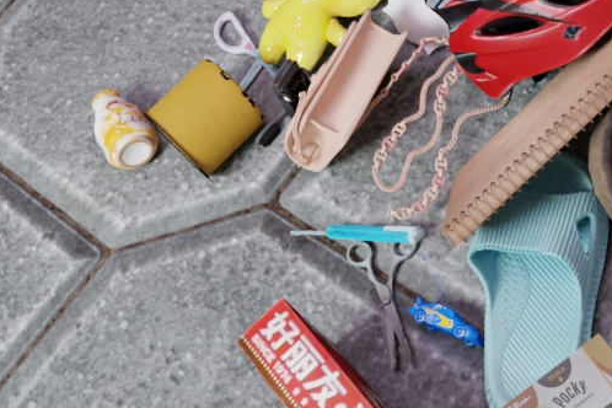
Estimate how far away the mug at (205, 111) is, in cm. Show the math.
Edges: (175, 85), (238, 150)
Actual size ≈ 9.9 cm
Apparent size = √((238 − 175)² + (150 − 85)²) = 91 px
Focal length ≈ 1130 px
Depth = focal length × actual size ÷ apparent size = 1130 × 9.9 ÷ 91 = 122.9 cm
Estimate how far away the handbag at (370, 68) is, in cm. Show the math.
Edges: (401, 36), (303, 168)
Actual size ≈ 17.0 cm
Apparent size = √((401 − 303)² + (168 − 36)²) = 164 px
Depth = focal length × actual size ÷ apparent size = 1130 × 17.0 ÷ 164 = 117.1 cm
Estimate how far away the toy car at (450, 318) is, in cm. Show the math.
Edges: (410, 306), (483, 339)
Actual size ≈ 7.4 cm
Apparent size = √((483 − 410)² + (339 − 306)²) = 80 px
Depth = focal length × actual size ÷ apparent size = 1130 × 7.4 ÷ 80 = 104.5 cm
